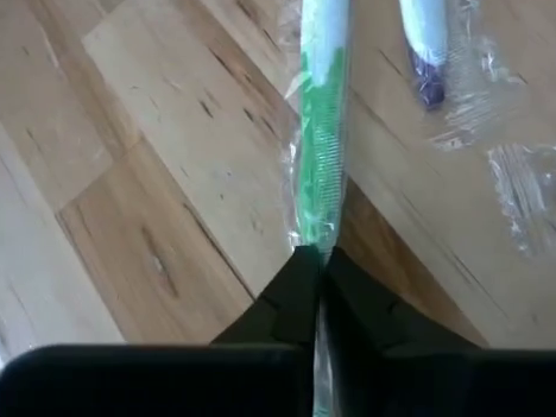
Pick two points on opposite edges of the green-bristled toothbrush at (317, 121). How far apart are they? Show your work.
True size ≈ 1.2 cm
Edges: (300, 121), (343, 122)
Size in the image = √((343 − 300)² + (122 − 121)²) = 43 px
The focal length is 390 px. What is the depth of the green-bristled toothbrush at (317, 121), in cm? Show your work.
Distance = focal length × true size ÷ size in the image = 390 × 1.2 ÷ 43 = 10.9 cm
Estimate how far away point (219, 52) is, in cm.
12.3
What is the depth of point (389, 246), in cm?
10.5
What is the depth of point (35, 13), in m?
0.140
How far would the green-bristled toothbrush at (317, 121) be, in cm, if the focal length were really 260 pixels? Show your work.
Distance = focal length × true size ÷ size in the image = 260 × 1.2 ÷ 43 = 7.3 cm
